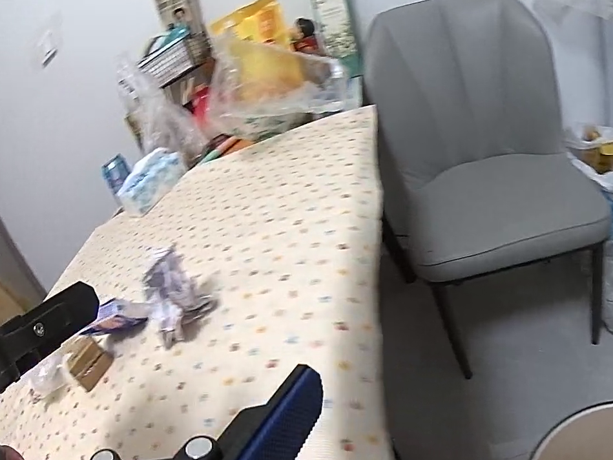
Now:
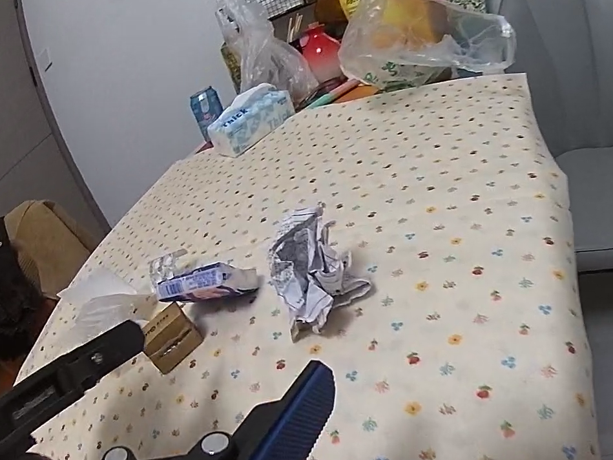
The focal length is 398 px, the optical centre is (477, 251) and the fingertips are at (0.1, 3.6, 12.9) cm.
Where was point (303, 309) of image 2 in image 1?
[166, 322]
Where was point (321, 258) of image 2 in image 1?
[174, 282]
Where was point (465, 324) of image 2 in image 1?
[270, 317]
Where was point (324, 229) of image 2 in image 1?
[175, 260]
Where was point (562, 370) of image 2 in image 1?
[329, 343]
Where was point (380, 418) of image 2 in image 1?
[210, 392]
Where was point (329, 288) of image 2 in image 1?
[181, 303]
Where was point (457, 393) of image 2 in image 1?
[256, 366]
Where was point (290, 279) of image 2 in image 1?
[156, 301]
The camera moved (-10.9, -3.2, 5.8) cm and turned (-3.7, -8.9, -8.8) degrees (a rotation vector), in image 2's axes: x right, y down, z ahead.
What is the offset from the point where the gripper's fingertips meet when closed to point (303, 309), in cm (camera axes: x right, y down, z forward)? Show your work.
Match in image 1: (166, 322)
Lens distortion: large, but it has little effect on this depth
Corrected for the turn = (166, 322) rotated by (3.7, 8.9, 8.8) degrees = (252, 251)
Parallax in y = 251 - 309 = -58 px
Pixels from centre = 251 - 251 = 0 px
Depth = (focal length * move down - pixels from centre * move ahead) / parallax = (398 * (-3.2) - 0 * 5.8) / (-58) = (-1273.6 - 0) / (-58) = -1273.6 / (-58) = 22.0 cm
Right of the camera: about -10.4 cm
Down from the camera: about 3.4 cm
From the fingertips = (right, down, depth) - fingertips = (-10.4, 3.4, 22.0) - (0.1, 3.6, 12.9) = (-10.5, -0.2, 9.1) cm
Between the fingers? no
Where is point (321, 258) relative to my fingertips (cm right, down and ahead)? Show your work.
Match in image 1: (174, 282)
Lens distortion: too large to triangulate
Depth: about 23.0 cm
Right of the camera: about -9.5 cm
Down from the camera: about 0.4 cm
From the fingertips = (right, down, depth) - fingertips = (-9.5, 0.4, 23.0) - (0.1, 3.6, 12.9) = (-9.6, -3.2, 10.1) cm
Between the fingers? no
